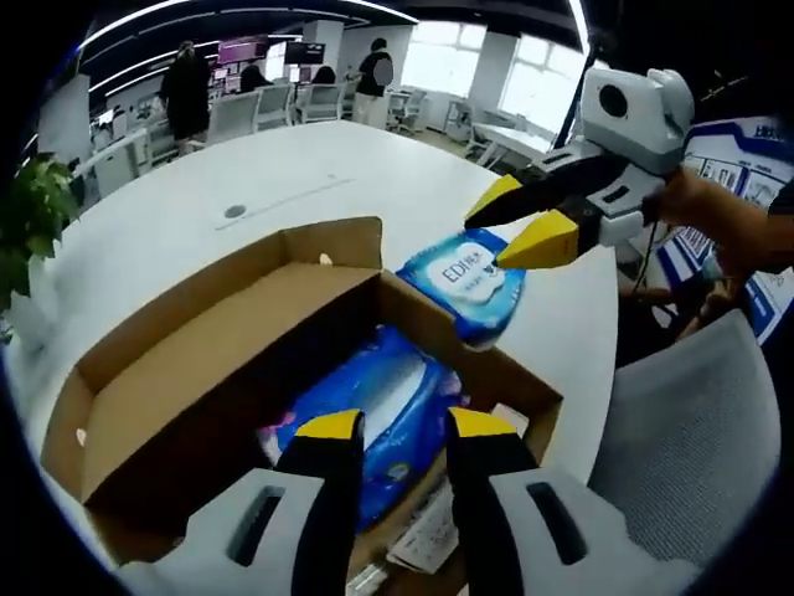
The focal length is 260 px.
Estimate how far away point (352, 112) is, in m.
2.97
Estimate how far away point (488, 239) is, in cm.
34.1
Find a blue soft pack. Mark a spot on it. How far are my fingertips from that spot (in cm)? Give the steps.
Where the fingertips would meet: pixel (401, 396), depth ≈ 12.4 cm
Blue soft pack: pixel (455, 272), depth ≈ 28.5 cm
Forward = object depth - fingertip depth = 28.5 - 12.4 = 16.1 cm
Right of the fingertips ≈ 5.7 cm
Down from the fingertips ≈ -7.6 cm
Total distance = sqrt(forward^2 + right^2 + down^2) = sqrt(16.1^2 + 5.7^2 + (-7.6)^2) = 18.7 cm
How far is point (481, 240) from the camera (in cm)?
34.1
